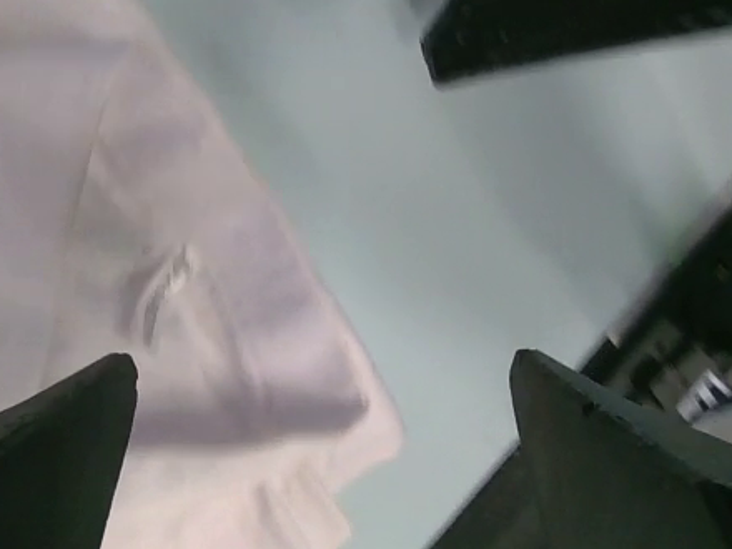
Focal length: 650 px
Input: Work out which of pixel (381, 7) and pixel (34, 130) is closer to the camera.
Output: pixel (34, 130)
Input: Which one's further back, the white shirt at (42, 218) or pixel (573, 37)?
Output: the white shirt at (42, 218)
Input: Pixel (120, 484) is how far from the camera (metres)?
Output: 0.247 m
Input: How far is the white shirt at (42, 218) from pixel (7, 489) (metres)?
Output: 0.138 m
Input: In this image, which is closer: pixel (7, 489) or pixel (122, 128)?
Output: pixel (7, 489)
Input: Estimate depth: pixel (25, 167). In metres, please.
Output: 0.196 m
